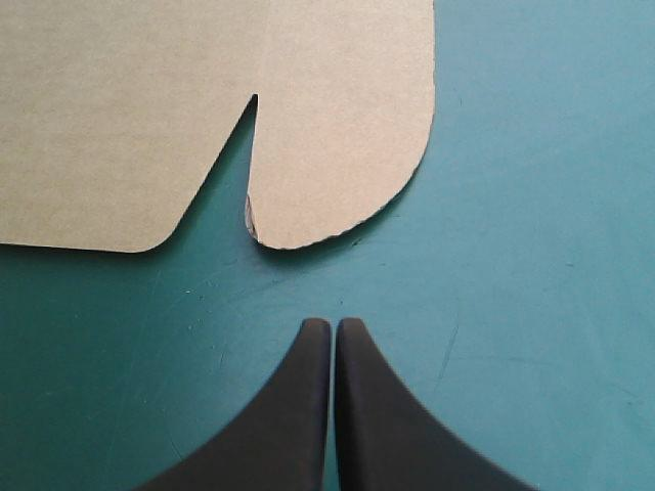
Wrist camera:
The box at <205, 101>: how far in front of the fingers, along the direction the hand points in millimetres? 149 mm or so.
How much left-right adjustment before the fingers are lined up with the box at <205, 101> in millimetres? 61 mm left to line up with the box at <205, 101>.
How much up-down offset separates the box at <205, 101> from the TCP's approach line in the tool frame in millimetres? Shift 41 mm up to line up.
